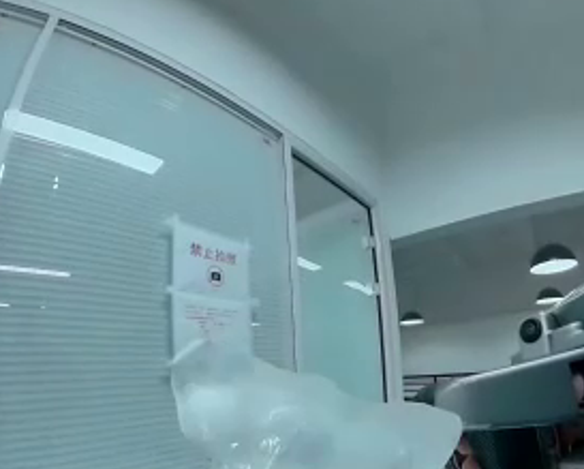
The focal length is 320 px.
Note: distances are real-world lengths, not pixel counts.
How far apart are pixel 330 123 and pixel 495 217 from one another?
119.9 centimetres

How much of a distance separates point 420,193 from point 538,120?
96.1 cm

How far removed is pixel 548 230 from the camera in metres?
4.215

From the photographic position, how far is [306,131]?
1.872 m

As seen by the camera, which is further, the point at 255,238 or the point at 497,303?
the point at 497,303

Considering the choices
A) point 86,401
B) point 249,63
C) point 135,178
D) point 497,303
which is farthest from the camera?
point 497,303

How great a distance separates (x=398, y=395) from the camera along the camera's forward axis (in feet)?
6.023

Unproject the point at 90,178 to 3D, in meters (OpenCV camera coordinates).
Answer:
(-0.564, -0.191, 0.887)

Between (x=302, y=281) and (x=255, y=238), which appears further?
(x=302, y=281)

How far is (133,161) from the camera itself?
3.323ft

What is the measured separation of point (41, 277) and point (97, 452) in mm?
467

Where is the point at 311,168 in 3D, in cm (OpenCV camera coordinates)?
(10.5, -36.8, 187.8)

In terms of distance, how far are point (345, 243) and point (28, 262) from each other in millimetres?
1614

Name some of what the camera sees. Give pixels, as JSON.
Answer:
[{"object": "bag", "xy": [296, 444]}]

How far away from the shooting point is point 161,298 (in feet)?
2.998

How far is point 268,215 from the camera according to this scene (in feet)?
4.647

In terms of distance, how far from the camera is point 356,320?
182.1 centimetres

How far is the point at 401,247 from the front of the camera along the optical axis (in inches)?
93.99
